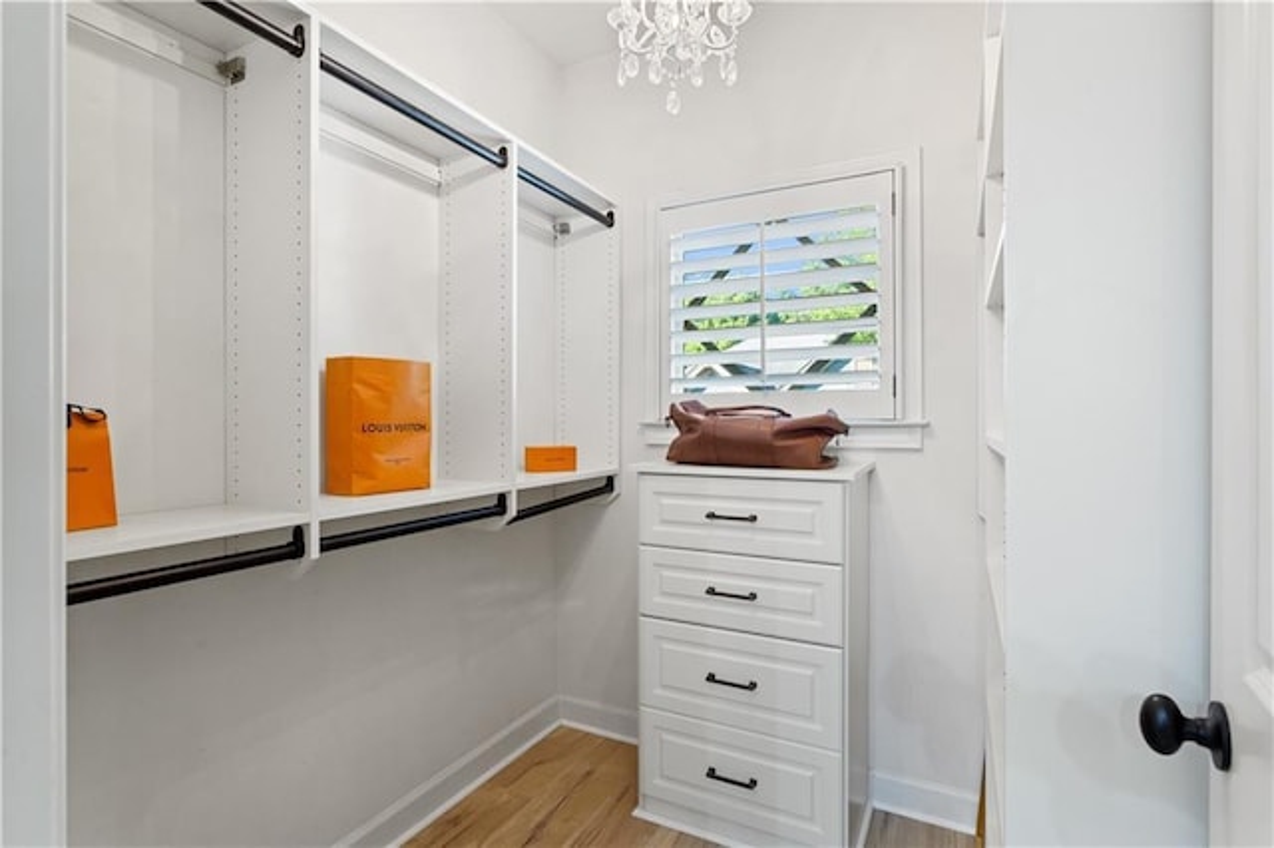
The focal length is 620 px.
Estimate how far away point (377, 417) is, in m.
1.477
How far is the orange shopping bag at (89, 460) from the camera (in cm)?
101.0
